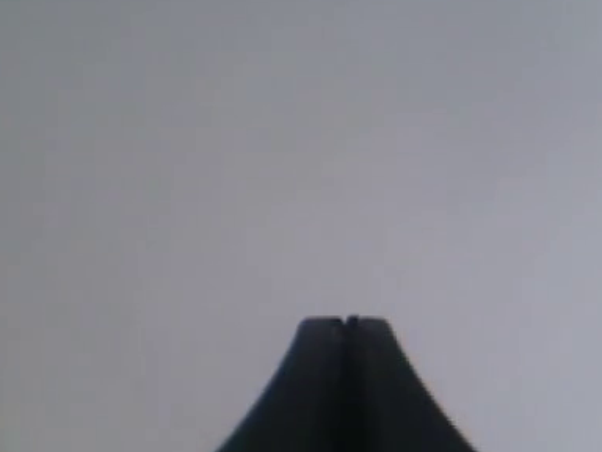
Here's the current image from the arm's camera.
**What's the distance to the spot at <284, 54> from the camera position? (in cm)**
57

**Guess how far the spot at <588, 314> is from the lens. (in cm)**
62

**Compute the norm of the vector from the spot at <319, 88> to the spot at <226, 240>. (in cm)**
15

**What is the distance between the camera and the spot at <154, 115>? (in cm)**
60

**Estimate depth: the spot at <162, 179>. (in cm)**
61

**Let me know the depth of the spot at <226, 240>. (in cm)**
63

